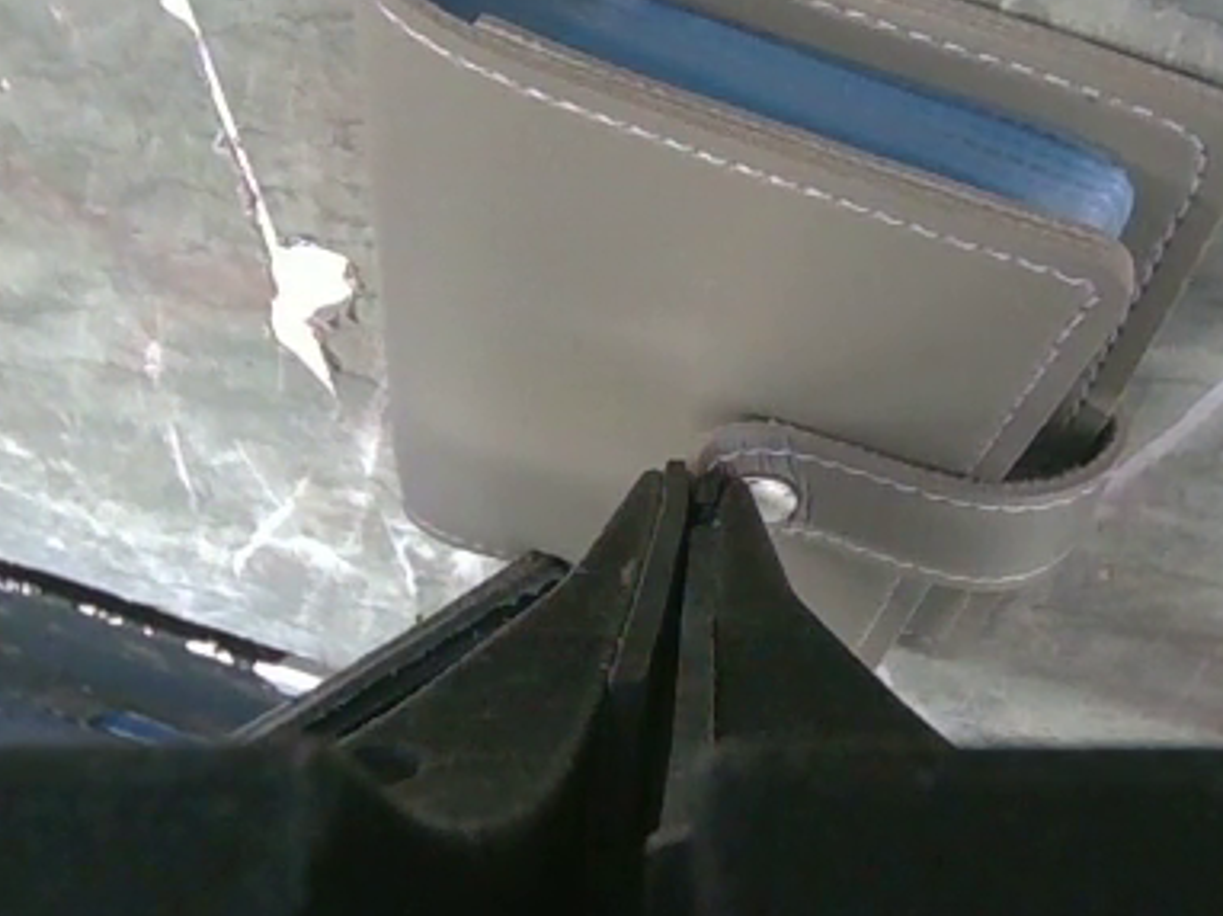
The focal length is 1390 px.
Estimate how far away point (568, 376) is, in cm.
15.9
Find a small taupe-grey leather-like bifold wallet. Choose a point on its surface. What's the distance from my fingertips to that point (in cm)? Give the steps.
Where the fingertips would meet: at (691, 495), depth ≈ 14.9 cm
Small taupe-grey leather-like bifold wallet: at (801, 212), depth ≈ 12.7 cm
Ahead = object depth - fingertip depth = 12.7 - 14.9 = -2.2 cm
Right of the fingertips ≈ 1.1 cm
Down from the fingertips ≈ -2.8 cm
Total distance = √(ahead² + right² + down²) = √((-2.2)² + 1.1² + (-2.8)²) = 3.7 cm
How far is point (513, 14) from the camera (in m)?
0.133
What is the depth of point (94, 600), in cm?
30.6
